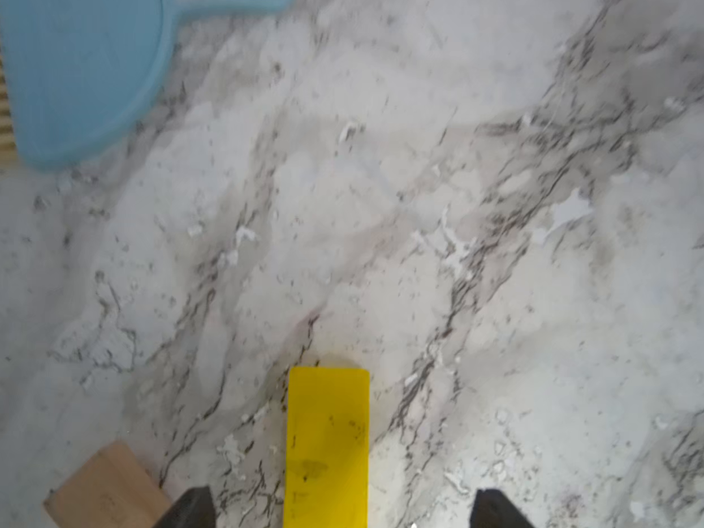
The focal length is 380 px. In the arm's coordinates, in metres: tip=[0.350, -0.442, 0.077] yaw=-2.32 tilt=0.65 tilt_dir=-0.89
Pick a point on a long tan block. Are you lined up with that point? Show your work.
Long tan block: at (103, 507)
Going straight down, the gripper lands at: (328, 459)
Offset right in the image ≈ -0.076 m
Offset up in the image ≈ -0.012 m
Image right, in the arm's axes = (cos(yaw), sin(yaw)) = (cos(-2.32), sin(-2.32)) = (-0.681, -0.732)
Image up, in the arm's axes = (-sin(yaw), cos(yaw)) = (0.732, -0.681)
Move = offset right × image right + offset up × image up = -0.076 × (-0.681, -0.732) + (-0.012) × (0.732, -0.681) = (0.043, 0.064) m
Target = tip + move = (0.350, -0.442) + (0.043, 0.064) = (0.393, -0.378) m
Distance to move = √(0.043² + 0.064²) = 0.077 m
Lined up (within 0.02 m)? 0.077 ≥ 0.02, so no
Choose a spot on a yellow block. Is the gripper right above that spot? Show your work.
Yellow block: at (325, 490)
Going straight down, the gripper lands at: (328, 459)
Offset right in the image ≈ 0.000 m
Offset up in the image ≈ -0.010 m
Image right, in the arm's axes = (cos(yaw), sin(yaw)) = (cos(-2.32), sin(-2.32)) = (-0.681, -0.732)
Image up, in the arm's axes = (-sin(yaw), cos(yaw)) = (0.732, -0.681)
Move = offset right × image right + offset up × image up = 0.000 × (-0.681, -0.732) + (-0.010) × (0.732, -0.681) = (-0.007, 0.007) m
Target = tip + move = (0.350, -0.442) + (-0.007, 0.007) = (0.343, -0.435) m
Distance to move = √((-0.007)² + 0.007²) = 0.010 m
Lined up (within 0.02 m)? 0.010 < 0.02, so yes
